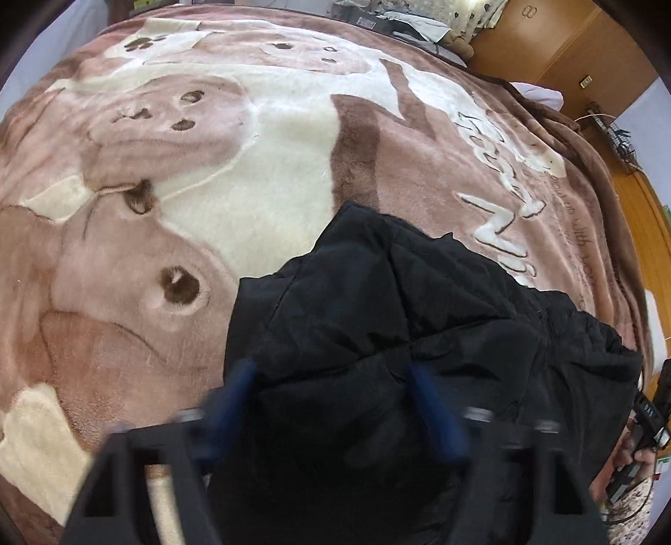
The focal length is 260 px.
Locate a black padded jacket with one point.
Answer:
[422,301]

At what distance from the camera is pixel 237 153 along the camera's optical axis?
0.244 meters

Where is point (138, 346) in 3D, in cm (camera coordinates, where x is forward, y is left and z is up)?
(15.7, 15.6, -5.5)

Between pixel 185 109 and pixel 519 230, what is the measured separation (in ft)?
1.760

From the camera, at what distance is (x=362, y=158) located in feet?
0.974

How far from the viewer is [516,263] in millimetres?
339

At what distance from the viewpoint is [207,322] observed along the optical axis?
0.184 meters

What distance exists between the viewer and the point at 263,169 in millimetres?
249

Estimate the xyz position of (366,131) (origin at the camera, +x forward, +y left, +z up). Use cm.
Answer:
(30.7, -4.0, 18.6)

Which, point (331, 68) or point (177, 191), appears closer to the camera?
point (177, 191)

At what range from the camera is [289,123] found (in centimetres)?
28.0

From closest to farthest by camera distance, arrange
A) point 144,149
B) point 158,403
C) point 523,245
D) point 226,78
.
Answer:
1. point 158,403
2. point 144,149
3. point 226,78
4. point 523,245

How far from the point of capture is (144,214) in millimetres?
193

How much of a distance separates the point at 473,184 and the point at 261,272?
13.62 inches

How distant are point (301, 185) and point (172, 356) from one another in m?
0.200

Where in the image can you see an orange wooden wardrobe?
(571, 37)

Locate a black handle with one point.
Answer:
[648, 420]

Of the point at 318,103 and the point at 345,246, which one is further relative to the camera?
the point at 318,103

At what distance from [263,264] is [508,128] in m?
0.837

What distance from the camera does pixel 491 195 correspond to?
36.9 cm
